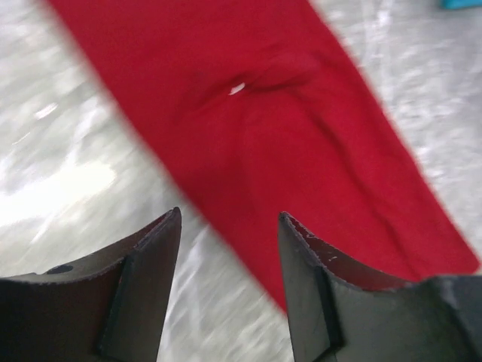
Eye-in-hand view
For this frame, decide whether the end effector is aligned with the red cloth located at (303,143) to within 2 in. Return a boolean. False
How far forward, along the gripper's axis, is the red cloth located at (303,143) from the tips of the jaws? That'd be 0.159 m.
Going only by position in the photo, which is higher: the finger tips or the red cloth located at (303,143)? In the photo, the red cloth located at (303,143) appears higher than the finger tips.
